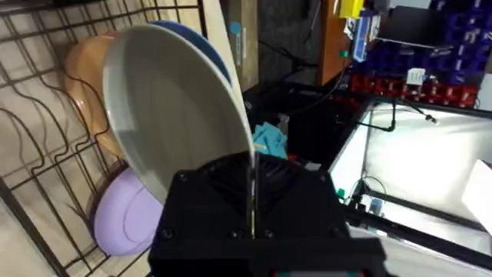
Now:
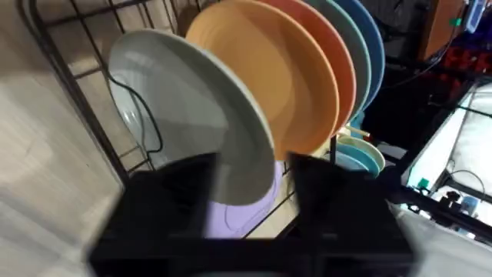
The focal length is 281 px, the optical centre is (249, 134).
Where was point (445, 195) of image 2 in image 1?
[352, 198]
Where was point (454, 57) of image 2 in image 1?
[358, 83]
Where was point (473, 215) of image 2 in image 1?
[380, 214]
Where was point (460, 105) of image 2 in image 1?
[361, 122]
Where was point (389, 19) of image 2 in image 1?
[301, 53]
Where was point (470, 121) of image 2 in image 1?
[373, 135]
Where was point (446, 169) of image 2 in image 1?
[361, 179]
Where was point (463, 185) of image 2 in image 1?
[377, 192]
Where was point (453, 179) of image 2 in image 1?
[369, 188]
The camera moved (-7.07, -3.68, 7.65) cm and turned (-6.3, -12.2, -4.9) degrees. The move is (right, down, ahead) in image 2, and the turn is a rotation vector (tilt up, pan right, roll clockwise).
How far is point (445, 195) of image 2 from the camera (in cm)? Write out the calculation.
Same point in image 1: (352, 198)
Lens distortion: small
Without the rotation = (352, 198) rotated by (6.3, 12.2, 4.9) degrees = (418, 183)
Parallax in x = 418 - 445 = -27 px
Pixels from centre = 418 - 249 = 169 px
Depth = (focal length * move right - pixels from centre * move ahead) / parallax = (281 * (-7.07) - 169 * 7.65) / (-27) = (-1986.67 - 1292.85) / (-27) = -3279.52 / (-27) = 121.5 cm
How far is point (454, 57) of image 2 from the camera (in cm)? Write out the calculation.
Same point in image 1: (358, 83)
Lens distortion: small
Without the rotation = (358, 83) rotated by (6.3, 12.2, 4.9) degrees = (445, 56)
Parallax in x = 445 - 454 = -9 px, too small to triangulate
Estimated depth ~ 356.9 cm
